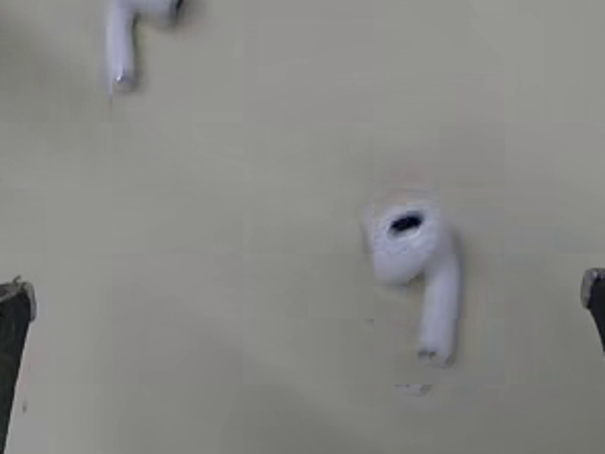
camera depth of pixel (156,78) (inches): 7.2
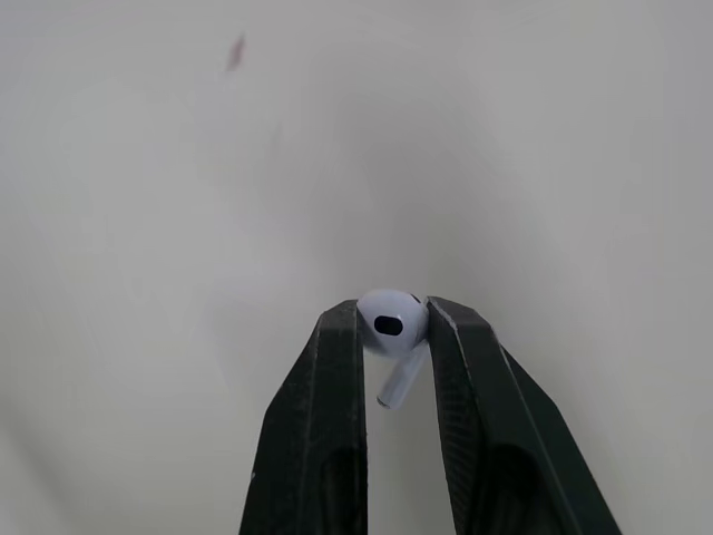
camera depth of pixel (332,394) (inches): 2.7
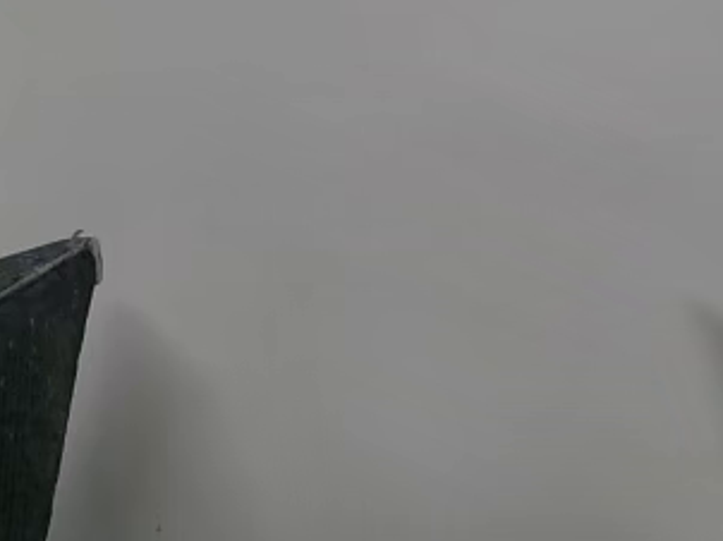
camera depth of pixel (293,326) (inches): 4.6
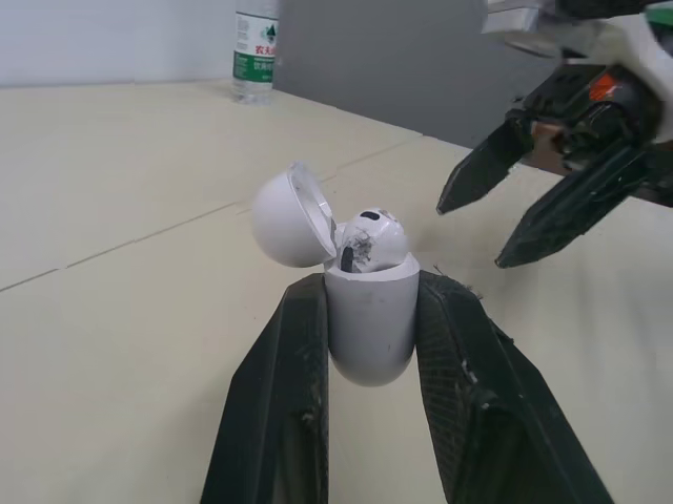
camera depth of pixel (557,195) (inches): 6.8
